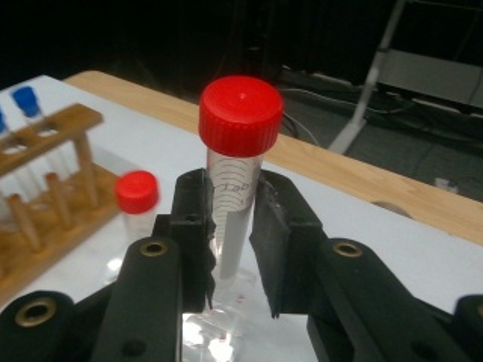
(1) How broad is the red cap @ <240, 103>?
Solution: 0.7 in
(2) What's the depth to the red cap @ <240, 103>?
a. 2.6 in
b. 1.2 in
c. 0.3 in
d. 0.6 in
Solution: a. 2.6 in
